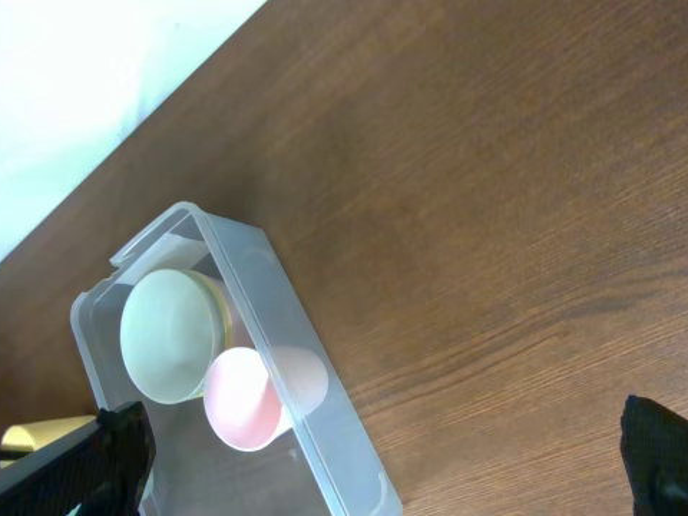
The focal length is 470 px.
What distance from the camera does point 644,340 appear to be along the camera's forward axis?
0.30 meters

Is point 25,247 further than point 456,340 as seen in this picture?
Yes

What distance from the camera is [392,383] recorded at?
0.40 meters

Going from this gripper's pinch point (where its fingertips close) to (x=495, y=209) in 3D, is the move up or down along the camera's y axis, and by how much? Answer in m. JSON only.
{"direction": "up", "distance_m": 0.072}

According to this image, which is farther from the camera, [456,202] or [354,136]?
[354,136]

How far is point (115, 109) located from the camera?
547 mm

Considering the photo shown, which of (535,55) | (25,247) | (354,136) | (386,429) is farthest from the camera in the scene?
(25,247)

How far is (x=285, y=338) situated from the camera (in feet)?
1.25

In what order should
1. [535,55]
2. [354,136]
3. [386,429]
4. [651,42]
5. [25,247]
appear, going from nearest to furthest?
[651,42]
[535,55]
[386,429]
[354,136]
[25,247]

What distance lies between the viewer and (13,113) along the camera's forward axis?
50.3 centimetres

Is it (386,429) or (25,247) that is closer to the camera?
(386,429)

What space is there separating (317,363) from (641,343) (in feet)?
0.82

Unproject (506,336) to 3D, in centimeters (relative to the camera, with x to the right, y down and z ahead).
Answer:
(12.5, 6.0, 35.0)

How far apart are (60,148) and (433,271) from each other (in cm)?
47.2

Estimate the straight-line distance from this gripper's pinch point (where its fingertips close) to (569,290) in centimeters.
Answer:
28.4

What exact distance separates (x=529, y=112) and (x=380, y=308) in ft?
0.66

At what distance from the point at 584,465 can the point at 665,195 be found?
19.7 centimetres

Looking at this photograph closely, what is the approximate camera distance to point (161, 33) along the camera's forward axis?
1.579 feet

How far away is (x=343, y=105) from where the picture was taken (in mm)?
436

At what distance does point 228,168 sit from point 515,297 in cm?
32.2

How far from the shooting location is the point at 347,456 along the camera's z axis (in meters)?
0.36

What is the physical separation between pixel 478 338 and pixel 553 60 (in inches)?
8.76

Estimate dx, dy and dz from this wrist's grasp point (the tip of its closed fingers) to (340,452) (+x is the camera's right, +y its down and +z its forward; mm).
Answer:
(-9, 112, 256)

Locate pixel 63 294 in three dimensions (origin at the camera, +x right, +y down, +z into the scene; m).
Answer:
(-0.369, 0.049, 0.638)

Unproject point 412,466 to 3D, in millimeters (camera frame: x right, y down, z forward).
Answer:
(57, 173, 382)

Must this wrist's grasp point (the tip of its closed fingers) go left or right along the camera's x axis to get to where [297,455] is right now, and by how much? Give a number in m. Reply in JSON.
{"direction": "left", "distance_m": 0.049}

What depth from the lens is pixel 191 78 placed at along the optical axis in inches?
21.30
